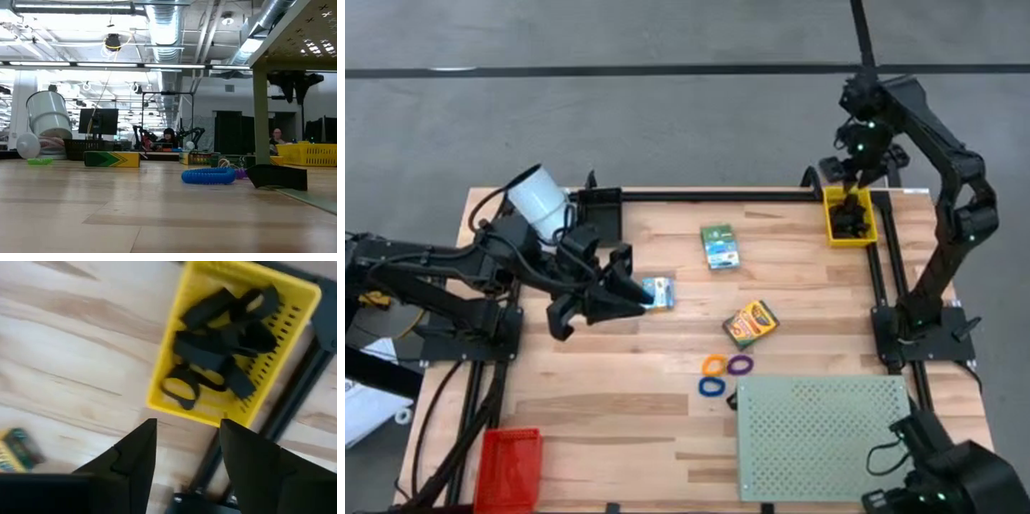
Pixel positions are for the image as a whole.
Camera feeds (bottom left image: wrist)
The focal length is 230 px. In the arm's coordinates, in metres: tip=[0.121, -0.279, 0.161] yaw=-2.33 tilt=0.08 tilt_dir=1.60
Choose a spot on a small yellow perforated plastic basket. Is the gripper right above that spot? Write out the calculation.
Small yellow perforated plastic basket: at (279, 338)
Where the gripper would land: (185, 355)
Gap right in the picture ≈ 0.091 m
Gap up in the picture ≈ 0.016 m
Picture right, in the arm's axes = (cos(yaw), sin(yaw)) = (cos(-2.33), sin(-2.33)) = (-0.688, -0.725)
Picture up, in the arm's axes = (-sin(yaw), cos(yaw)) = (0.725, -0.688)
Move = gap right × picture right + gap up × picture up = 0.091 × (-0.688, -0.725) + 0.016 × (0.725, -0.688) = (-0.051, -0.077) m
New position = tip + move = (0.121, -0.279) + (-0.051, -0.077) = (0.070, -0.356) m
Length of the move = √((-0.051)² + (-0.077)²) = 0.092 m
Lined up (within 0.02 m)? 0.092 ≥ 0.02, so no
